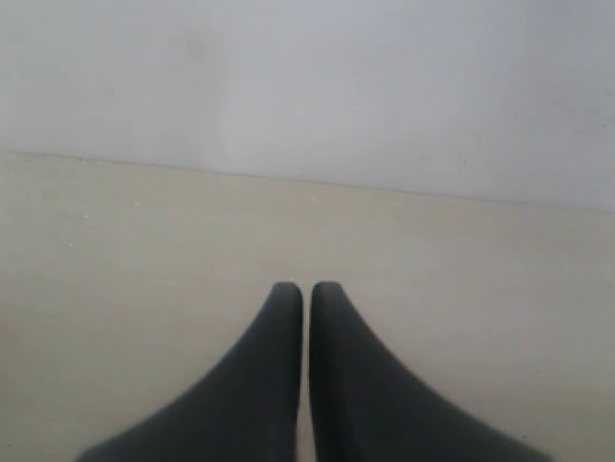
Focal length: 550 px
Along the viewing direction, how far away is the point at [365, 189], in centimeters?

70.9 centimeters

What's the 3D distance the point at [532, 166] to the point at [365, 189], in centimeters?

20.4 centimeters

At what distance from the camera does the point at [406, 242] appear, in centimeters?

59.0 centimeters

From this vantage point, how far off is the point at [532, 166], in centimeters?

67.4 centimeters

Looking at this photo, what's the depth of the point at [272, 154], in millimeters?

706 millimeters

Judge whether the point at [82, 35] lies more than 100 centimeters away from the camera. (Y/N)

N

